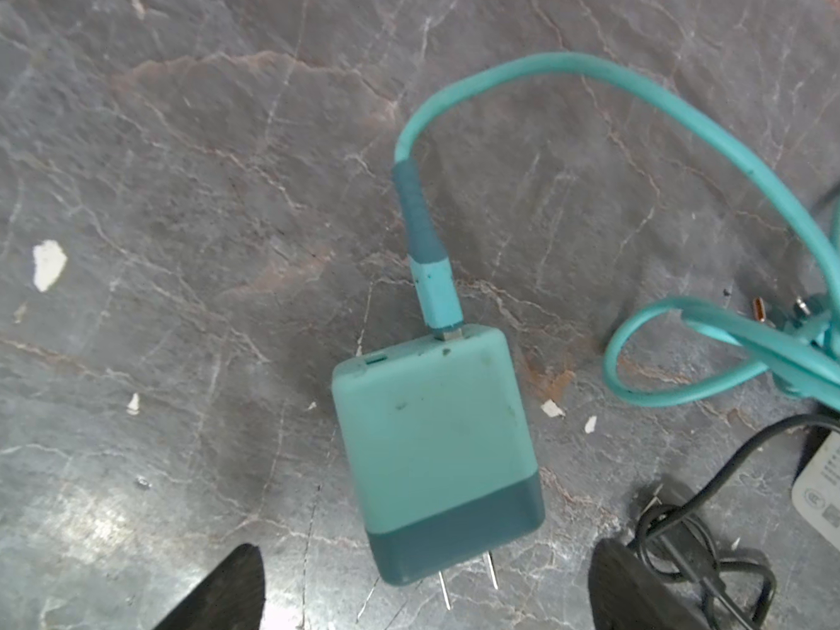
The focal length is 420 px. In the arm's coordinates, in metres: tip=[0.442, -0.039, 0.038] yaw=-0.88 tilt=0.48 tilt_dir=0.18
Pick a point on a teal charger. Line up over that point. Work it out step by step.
Teal charger: pixel (436, 457)
Spot straight below the gripper: (425, 575)
Gap right in the image ≈ 0.002 m
Gap up in the image ≈ 0.026 m
Image right, in the arm's axes = (cos(yaw), sin(yaw)) = (cos(-0.88), sin(-0.88)) = (0.637, -0.771)
Image up, in the arm's axes = (-sin(yaw), cos(yaw)) = (0.771, 0.637)
Move = gap right × image right + gap up × image up = 0.002 × (0.637, -0.771) + 0.026 × (0.771, 0.637) = (0.021, 0.015) m
New position = tip + move = (0.442, -0.039) + (0.021, 0.015) = (0.463, -0.024) m
Length of the move = √(0.021² + 0.015²) = 0.026 m
Lined up before the move (within 0.02 m)? 0.026 ≥ 0.02, so no
